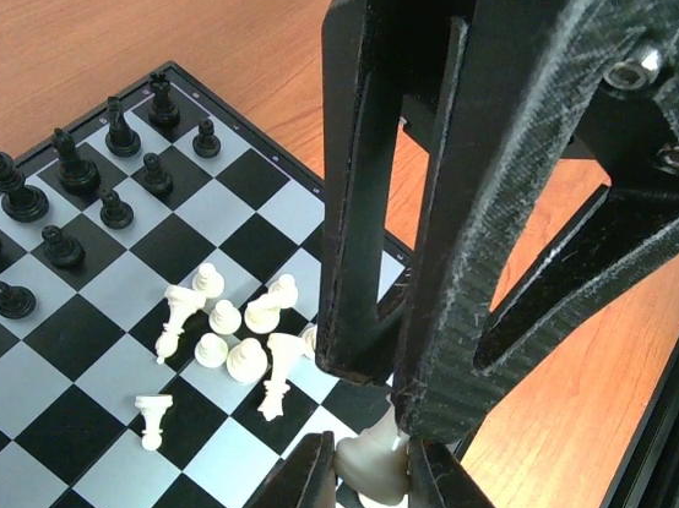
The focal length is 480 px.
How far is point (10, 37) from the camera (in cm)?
29.1
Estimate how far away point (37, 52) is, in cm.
29.2
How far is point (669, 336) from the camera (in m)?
0.345
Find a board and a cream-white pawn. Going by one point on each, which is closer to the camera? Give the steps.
Board: at (55, 466), depth ≈ 20.5 cm
Cream-white pawn: at (374, 463), depth ≈ 8.7 cm
Depths: 8.7 < 20.5
Closer: cream-white pawn
